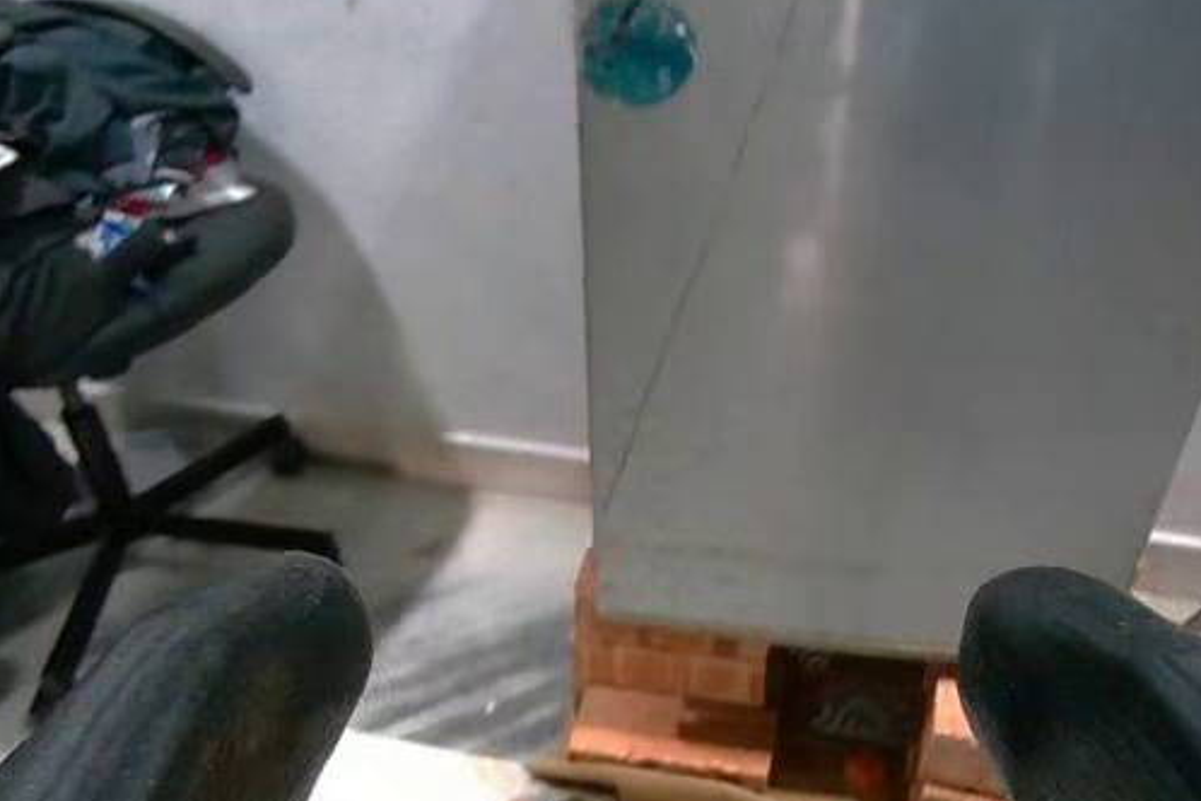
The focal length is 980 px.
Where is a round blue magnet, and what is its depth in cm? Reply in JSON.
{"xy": [642, 42], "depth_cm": 62.4}
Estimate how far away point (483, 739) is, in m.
1.10
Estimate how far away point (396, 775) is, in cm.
106.9
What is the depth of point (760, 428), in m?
0.78
